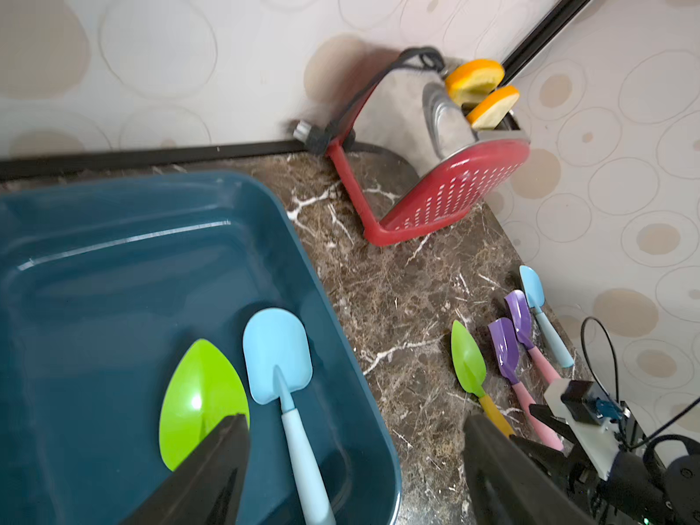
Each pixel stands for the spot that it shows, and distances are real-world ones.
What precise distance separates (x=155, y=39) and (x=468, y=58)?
531mm

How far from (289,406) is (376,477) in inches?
4.11

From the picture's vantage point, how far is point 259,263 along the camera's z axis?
349 millimetres

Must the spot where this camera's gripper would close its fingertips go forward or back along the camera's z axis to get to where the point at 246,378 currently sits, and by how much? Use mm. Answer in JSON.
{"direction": "forward", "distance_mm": 206}

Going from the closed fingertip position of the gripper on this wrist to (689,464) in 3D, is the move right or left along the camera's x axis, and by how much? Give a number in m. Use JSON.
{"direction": "right", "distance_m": 0.276}

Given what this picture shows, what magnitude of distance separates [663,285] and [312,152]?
712 millimetres

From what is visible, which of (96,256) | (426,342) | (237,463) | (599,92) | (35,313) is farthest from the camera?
(599,92)

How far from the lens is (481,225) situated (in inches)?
25.54

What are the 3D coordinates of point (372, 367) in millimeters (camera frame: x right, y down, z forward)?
(29, 128, 383)

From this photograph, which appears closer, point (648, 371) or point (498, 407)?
point (498, 407)

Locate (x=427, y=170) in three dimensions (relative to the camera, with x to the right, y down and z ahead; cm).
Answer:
(9.4, -10.4, 35.1)

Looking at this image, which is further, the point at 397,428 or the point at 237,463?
the point at 397,428

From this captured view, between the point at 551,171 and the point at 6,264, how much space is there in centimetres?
85.7

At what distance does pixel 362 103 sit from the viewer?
1.308ft

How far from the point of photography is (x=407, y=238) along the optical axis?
0.48m

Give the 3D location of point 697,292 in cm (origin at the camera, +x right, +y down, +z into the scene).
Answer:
(64.6, 5.3, 53.4)

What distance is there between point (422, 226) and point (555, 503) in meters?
0.44

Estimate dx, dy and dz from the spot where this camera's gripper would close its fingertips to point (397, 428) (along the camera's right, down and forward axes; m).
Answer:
(0.057, 0.144, 0.271)

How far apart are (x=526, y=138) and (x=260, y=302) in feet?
1.41

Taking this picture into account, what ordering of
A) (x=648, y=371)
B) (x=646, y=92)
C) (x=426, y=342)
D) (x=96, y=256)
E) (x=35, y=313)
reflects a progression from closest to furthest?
(x=35, y=313)
(x=96, y=256)
(x=426, y=342)
(x=646, y=92)
(x=648, y=371)

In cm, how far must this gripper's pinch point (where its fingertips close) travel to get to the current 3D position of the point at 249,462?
23.9

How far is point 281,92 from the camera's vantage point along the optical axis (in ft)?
1.36

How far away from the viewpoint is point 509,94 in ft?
1.18

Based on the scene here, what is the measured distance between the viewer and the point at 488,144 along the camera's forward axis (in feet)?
1.17

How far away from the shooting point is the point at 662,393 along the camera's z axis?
61.3cm

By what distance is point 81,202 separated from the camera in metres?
0.25

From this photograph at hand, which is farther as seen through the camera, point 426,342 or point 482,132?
point 426,342
